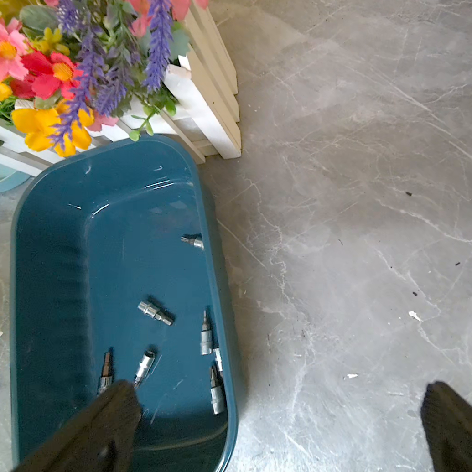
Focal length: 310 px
Input: Am I, at my fingertips, closer than 50 cm to the glossy teal plastic storage box at (107, 212)? Write 1 for yes and 0 for no.
Output: 1
